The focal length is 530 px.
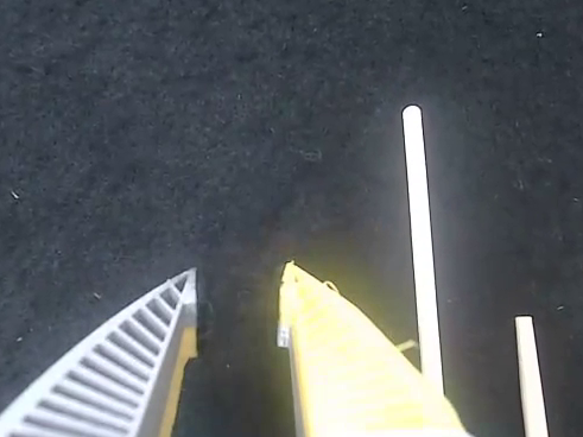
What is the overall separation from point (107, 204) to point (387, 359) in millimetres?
104

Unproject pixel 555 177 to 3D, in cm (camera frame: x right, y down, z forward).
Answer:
(9.4, -1.5, 19.7)

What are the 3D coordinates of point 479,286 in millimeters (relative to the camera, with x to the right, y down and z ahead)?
(61, 22, 179)

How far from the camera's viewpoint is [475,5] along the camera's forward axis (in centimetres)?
21.8

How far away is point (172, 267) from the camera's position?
16.5cm

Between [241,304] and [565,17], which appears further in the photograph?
[565,17]

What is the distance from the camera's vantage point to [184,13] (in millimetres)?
194

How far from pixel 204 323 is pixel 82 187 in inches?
2.29

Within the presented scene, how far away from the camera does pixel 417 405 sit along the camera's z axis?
93mm

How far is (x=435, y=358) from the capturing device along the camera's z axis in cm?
16.9

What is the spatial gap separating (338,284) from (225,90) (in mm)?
78

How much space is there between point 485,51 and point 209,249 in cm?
13.2

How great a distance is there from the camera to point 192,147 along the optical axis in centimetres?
17.8

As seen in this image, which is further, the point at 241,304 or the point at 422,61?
the point at 422,61

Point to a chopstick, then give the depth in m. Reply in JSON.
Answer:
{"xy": [418, 249], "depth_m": 0.180}

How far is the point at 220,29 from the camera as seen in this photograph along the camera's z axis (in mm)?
194

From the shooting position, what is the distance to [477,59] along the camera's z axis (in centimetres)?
20.9
